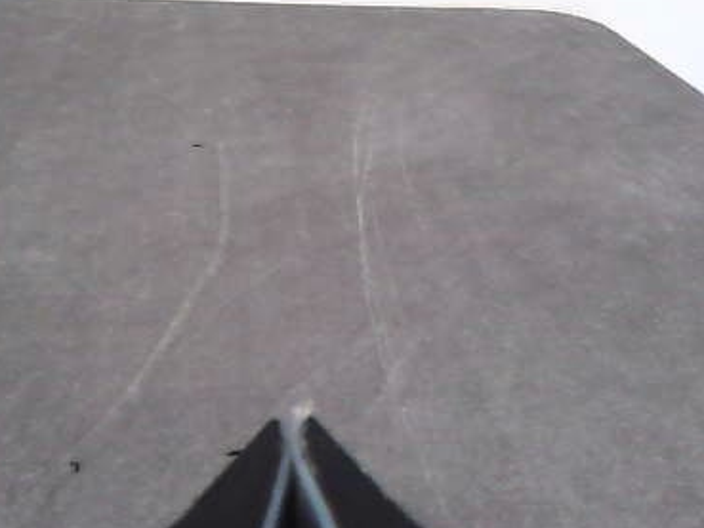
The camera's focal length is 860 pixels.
measured distance the surface at 283,44 to the surface at 453,372 = 38.2 centimetres
measured distance the surface at 479,507 to the surface at 75,319 = 17.2 centimetres
measured distance the surface at 245,349 to the surface at 550,410 = 11.9 centimetres
far object the surface at 283,44 vs the surface at 453,372 = The surface at 283,44
camera-nearest of the surface at 479,507 and the surface at 550,410 = The surface at 479,507
